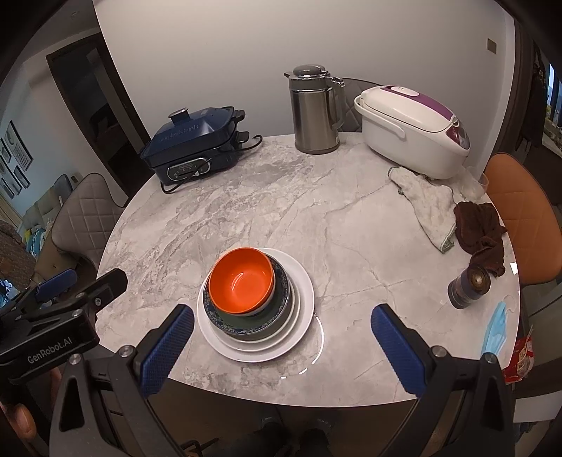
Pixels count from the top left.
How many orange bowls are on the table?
There is one orange bowl.
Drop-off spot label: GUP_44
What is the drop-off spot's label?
It's GUP_44.
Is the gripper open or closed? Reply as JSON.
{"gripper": "open"}
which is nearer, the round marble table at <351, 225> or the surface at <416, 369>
The surface at <416, 369>.
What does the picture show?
A marble-patterned table holds stacked bowls and plates, a metal jug, a dark blue electric cooker, a white appliance and some cloths, with gripper parts along the lower edge.
